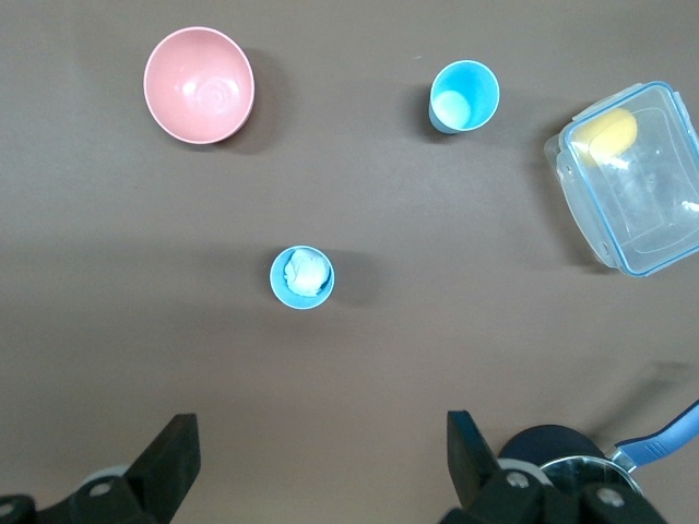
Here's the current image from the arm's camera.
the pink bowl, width Approx. 13.2cm.
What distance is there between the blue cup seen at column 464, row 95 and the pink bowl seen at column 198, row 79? Approx. 34.3cm.
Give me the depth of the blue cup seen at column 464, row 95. Approx. 53.6cm.
